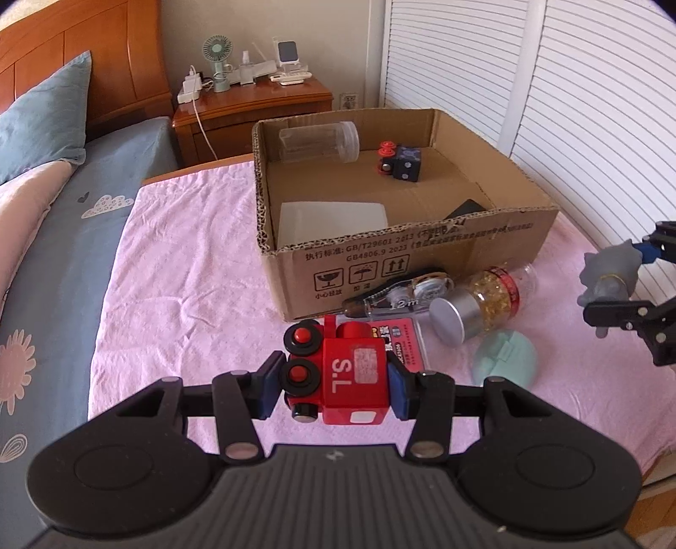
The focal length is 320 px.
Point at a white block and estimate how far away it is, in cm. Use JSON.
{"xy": [333, 223], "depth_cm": 23.2}
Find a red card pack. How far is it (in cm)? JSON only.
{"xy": [403, 342], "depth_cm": 21.9}
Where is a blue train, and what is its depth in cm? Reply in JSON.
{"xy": [402, 162], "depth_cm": 33.0}
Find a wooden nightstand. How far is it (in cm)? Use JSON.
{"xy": [253, 110], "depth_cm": 77.1}
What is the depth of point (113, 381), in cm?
20.2
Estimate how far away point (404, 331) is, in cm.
22.5
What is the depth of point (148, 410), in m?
0.075
